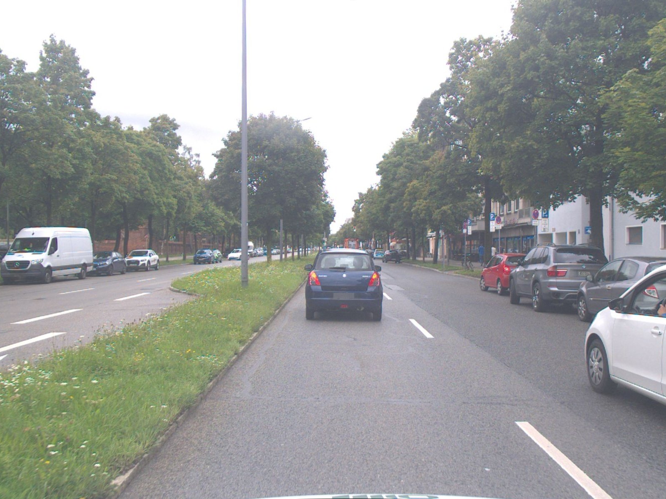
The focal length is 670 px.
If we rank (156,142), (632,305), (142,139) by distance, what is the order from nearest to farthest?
(632,305), (142,139), (156,142)

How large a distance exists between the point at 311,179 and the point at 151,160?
22989 millimetres

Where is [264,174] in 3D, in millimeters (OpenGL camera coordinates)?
(-3759, 3915, -37062)

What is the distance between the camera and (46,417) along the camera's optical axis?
4832 mm

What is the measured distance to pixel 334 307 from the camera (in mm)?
13683

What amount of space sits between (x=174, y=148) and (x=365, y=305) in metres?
51.1

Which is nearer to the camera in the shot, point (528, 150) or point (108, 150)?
point (528, 150)

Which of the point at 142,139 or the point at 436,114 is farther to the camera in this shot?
the point at 142,139

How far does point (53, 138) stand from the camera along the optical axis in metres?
32.6

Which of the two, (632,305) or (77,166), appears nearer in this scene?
(632,305)

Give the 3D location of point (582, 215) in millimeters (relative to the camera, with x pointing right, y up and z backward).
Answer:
(15556, 2013, -41461)

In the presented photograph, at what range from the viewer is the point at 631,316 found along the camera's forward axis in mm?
6794

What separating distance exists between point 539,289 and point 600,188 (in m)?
5.07

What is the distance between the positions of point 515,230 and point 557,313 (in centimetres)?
4025

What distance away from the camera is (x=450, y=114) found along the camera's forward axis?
3757 centimetres

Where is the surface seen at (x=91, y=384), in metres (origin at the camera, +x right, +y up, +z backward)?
(-2.08, -1.11, -5.86)

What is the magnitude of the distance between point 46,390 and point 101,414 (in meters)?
0.60

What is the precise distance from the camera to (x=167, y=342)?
8462 mm

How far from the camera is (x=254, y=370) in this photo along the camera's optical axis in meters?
8.74

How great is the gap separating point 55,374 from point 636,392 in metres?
5.55

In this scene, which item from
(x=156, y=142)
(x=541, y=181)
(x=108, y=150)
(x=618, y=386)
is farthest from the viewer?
(x=156, y=142)

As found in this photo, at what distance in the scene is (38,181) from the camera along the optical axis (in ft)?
133

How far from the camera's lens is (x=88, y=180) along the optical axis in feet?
129
